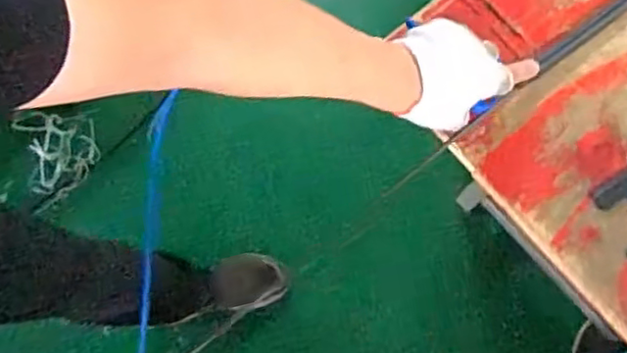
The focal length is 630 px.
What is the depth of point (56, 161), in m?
1.395
